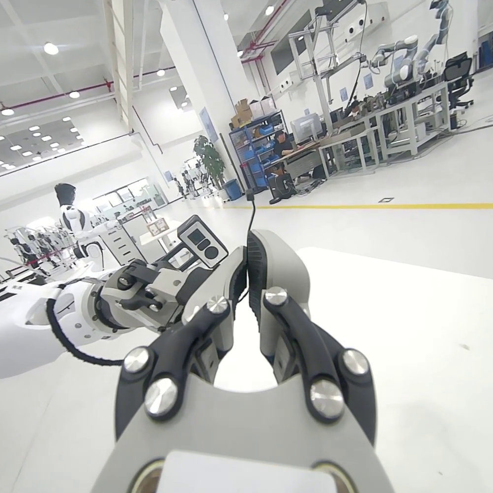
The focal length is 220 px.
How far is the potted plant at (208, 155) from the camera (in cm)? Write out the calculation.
True span: about 123.0 cm
Edge pixels: (197, 137), (224, 182)
Apparent span = sqrt((224 - 197)^2 + (182 - 137)^2) = 52 px
Distance from the camera = focal length * true span / apparent span = 220 * 123.0 / 52 = 520.4 cm
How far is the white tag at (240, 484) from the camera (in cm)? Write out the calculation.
True span: about 3.7 cm
Edge pixels: (159, 484), (334, 484)
Apparent span = 334 - 159 = 175 px
Distance from the camera = focal length * true span / apparent span = 220 * 3.7 / 175 = 4.7 cm
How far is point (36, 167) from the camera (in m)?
5.655
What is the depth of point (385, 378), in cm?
35.1
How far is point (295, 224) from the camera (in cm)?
288.2
